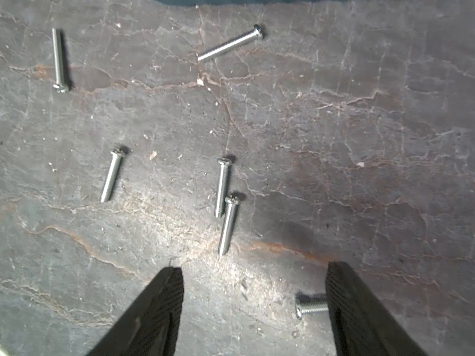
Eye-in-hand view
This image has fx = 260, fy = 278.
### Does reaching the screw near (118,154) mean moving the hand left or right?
Left, I think.

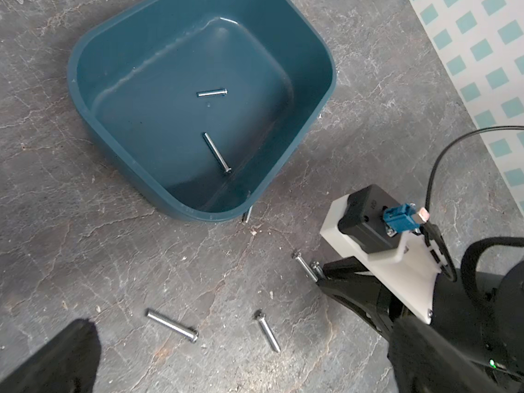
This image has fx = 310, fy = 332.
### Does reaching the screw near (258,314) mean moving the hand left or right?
Right, I think.

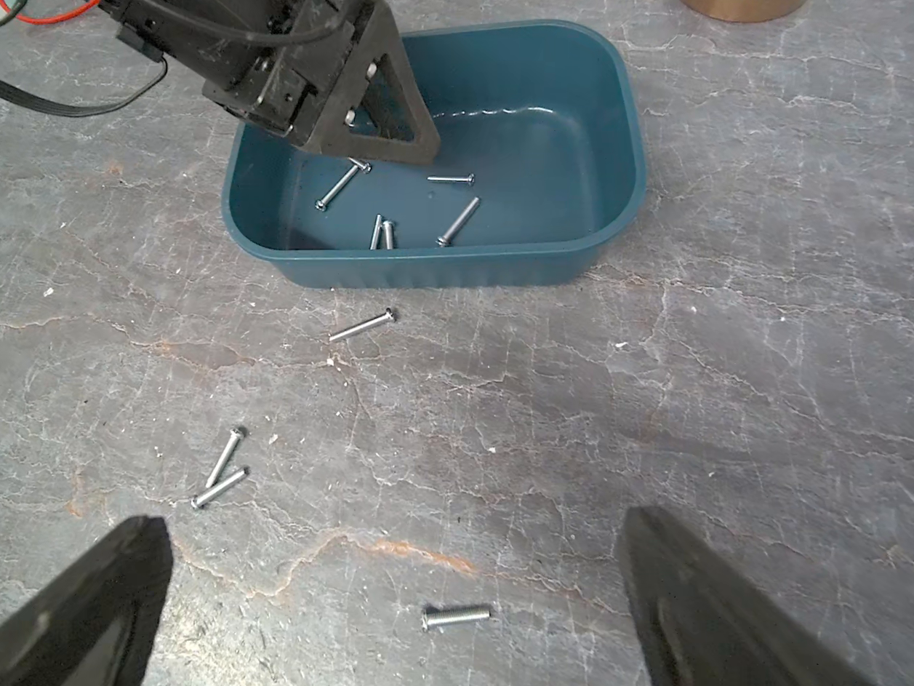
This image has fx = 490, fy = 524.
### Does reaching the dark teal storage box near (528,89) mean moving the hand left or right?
Right, I think.

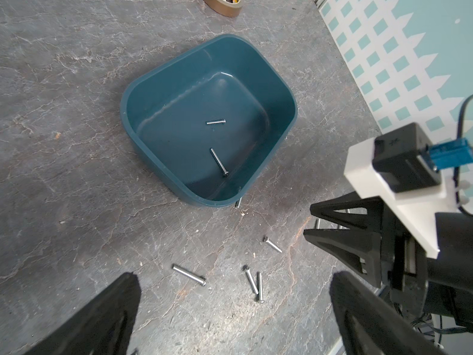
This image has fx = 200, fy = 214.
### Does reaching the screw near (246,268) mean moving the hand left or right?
Right, I think.

